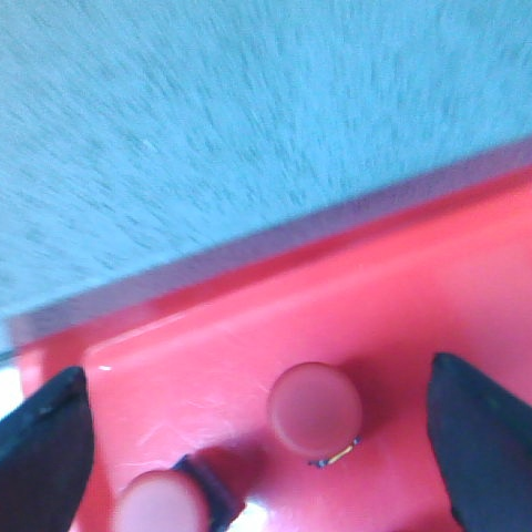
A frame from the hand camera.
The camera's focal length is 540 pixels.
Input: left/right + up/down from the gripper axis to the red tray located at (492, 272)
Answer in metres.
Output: right: 0.127, down: 0.045
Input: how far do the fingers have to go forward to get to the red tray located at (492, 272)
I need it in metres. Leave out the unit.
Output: 0.182
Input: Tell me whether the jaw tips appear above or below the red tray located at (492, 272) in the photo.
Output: below
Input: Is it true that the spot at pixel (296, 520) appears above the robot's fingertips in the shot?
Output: no
